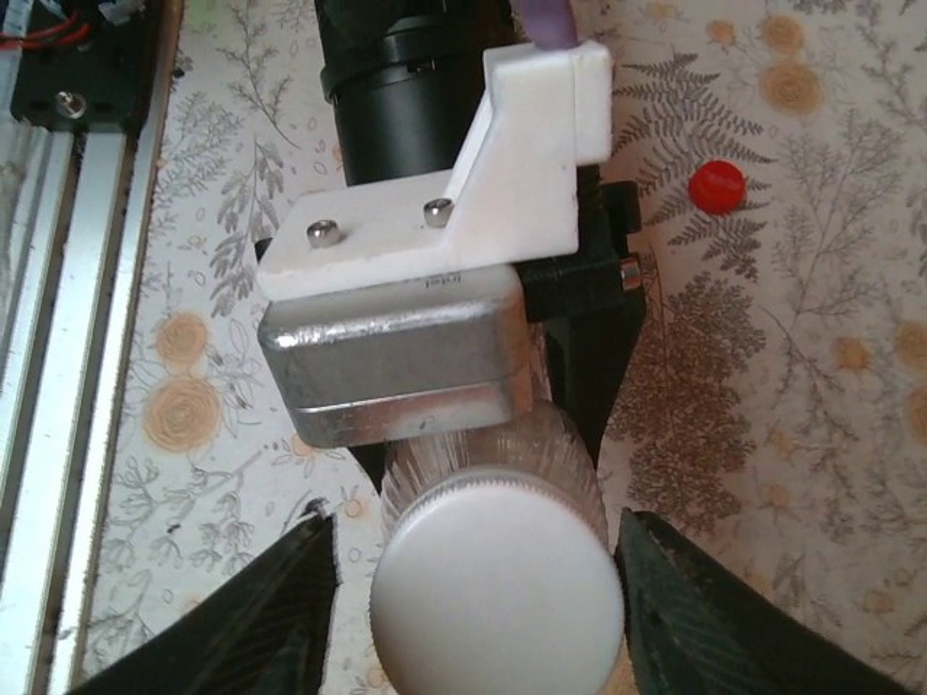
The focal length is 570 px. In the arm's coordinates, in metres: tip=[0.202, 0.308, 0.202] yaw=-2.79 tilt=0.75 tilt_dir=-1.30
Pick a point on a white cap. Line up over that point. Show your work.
White cap: pixel (496, 587)
Going straight down, the gripper lands at: (477, 541)
Offset right in the image ≈ 0.001 m
Offset up in the image ≈ -0.006 m
Image right, in the arm's axes = (cos(yaw), sin(yaw)) = (cos(-2.79), sin(-2.79)) = (-0.939, -0.344)
Image up, in the arm's axes = (-sin(yaw), cos(yaw)) = (0.344, -0.939)
Move = offset right · image right + offset up · image up = 0.001 · (-0.939, -0.344) + (-0.006) · (0.344, -0.939) = (-0.003, 0.005) m
Target = tip + move = (0.202, 0.308) + (-0.003, 0.005) = (0.199, 0.313) m
Distance to move = √((-0.003)² + 0.005²) = 0.006 m
Already lined up (within 0.02 m)? 0.006 < 0.02, so yes
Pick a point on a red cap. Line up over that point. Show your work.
Red cap: pixel (716, 187)
Going straight down, the gripper lands at: (477, 541)
Offset right in the image ≈ 0.153 m
Offset up in the image ≈ 0.182 m
Image right, in the arm's axes = (cos(yaw), sin(yaw)) = (cos(-2.79), sin(-2.79)) = (-0.939, -0.344)
Image up, in the arm's axes = (-sin(yaw), cos(yaw)) = (0.344, -0.939)
Move = offset right · image right + offset up · image up = 0.153 · (-0.939, -0.344) + 0.182 · (0.344, -0.939) = (-0.081, -0.224) m
Target = tip + move = (0.202, 0.308) + (-0.081, -0.224) = (0.121, 0.084) m
Distance to move = √((-0.081)² + (-0.224)²) = 0.238 m
Already lined up (within 0.02 m)? 0.238 ≥ 0.02, so no
